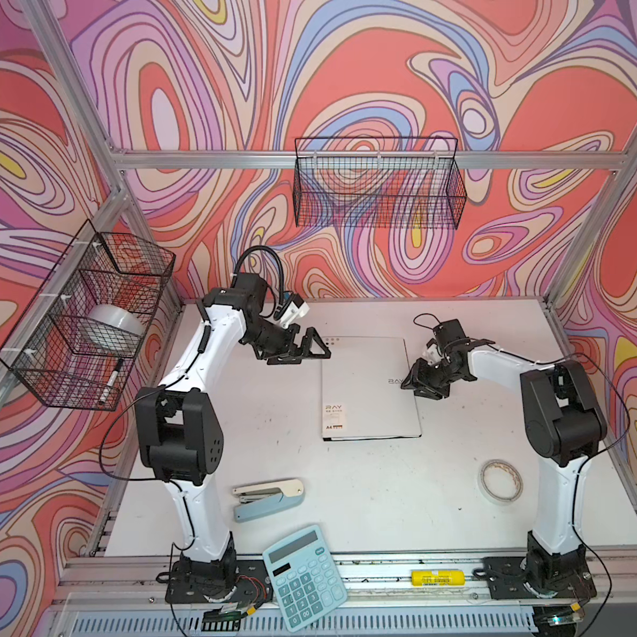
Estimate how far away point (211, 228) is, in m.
1.080
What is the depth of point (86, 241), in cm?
81.0
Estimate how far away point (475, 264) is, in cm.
118.6
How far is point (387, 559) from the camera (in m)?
0.780
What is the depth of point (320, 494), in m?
0.855
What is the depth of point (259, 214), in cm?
105.7
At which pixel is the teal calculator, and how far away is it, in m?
(306, 583), 0.726 m
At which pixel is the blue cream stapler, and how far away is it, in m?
(264, 500), 0.822 m
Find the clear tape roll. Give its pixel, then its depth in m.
(484, 491), 0.846 m
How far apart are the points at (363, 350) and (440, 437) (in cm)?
31.4
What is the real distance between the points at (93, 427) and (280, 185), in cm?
71.3
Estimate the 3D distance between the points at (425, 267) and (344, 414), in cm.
52.9
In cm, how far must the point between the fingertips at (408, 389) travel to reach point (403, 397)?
2.4
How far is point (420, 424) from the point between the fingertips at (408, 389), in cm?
10.1
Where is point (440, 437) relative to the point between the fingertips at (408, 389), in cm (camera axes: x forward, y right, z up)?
-7.1, 6.6, -10.7
